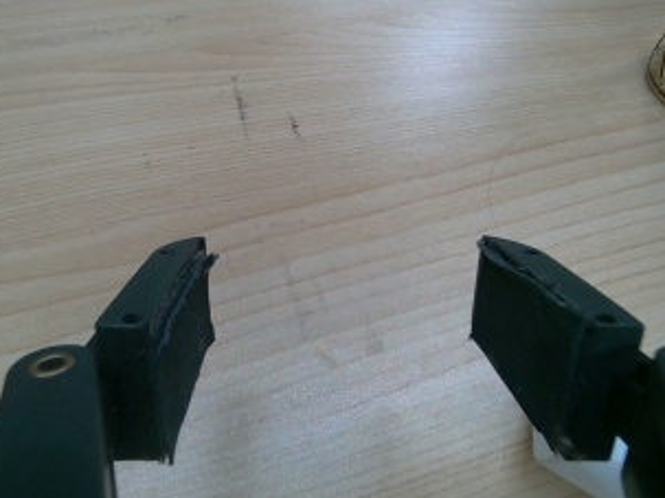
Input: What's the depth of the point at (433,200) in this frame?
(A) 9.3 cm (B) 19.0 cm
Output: (B) 19.0 cm
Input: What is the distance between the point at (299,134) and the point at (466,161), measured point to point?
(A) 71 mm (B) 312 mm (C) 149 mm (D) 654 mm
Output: (A) 71 mm
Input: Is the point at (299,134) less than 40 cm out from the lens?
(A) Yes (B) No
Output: (A) Yes
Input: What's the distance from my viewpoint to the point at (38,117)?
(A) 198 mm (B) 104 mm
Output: (A) 198 mm
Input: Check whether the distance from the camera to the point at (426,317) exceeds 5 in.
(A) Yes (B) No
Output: (A) Yes
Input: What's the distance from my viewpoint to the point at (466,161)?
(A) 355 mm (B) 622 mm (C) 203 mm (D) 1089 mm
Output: (C) 203 mm
